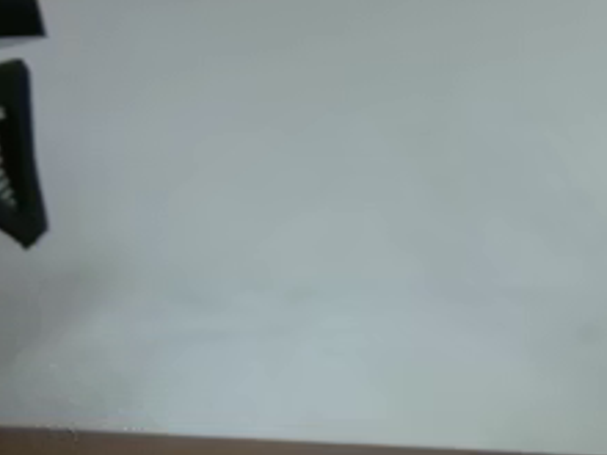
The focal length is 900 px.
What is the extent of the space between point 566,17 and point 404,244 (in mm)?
201

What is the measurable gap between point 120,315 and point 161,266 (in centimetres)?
6.1

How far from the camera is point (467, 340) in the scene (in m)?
0.66

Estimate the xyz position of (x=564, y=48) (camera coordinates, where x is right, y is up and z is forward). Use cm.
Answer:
(17.6, 12.2, 58.7)

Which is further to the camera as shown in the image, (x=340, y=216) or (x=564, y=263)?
(x=340, y=216)

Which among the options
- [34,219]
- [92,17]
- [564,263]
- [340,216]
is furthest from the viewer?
[92,17]

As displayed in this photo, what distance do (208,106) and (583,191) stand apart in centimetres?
29.0

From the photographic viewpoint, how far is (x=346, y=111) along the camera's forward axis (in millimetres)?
663

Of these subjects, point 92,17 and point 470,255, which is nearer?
point 470,255

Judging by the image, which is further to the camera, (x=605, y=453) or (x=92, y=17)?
(x=92, y=17)

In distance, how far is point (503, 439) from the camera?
0.66m

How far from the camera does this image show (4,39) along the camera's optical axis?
0.48 meters

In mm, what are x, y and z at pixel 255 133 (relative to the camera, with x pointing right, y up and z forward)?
(-31, 70, 697)

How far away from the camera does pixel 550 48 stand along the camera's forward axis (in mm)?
591

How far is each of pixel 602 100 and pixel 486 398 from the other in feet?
0.78

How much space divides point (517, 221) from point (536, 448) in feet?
0.57

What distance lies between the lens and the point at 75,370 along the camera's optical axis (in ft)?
2.67

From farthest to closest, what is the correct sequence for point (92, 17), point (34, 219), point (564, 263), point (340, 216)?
point (92, 17) > point (340, 216) > point (564, 263) > point (34, 219)

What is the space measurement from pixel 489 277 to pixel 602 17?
200 millimetres

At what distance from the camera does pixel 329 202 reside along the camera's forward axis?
683 mm

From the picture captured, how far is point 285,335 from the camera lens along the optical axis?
72.2 cm

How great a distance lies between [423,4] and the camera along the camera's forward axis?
622mm

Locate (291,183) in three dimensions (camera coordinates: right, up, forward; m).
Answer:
(-0.005, 0.033, 0.693)
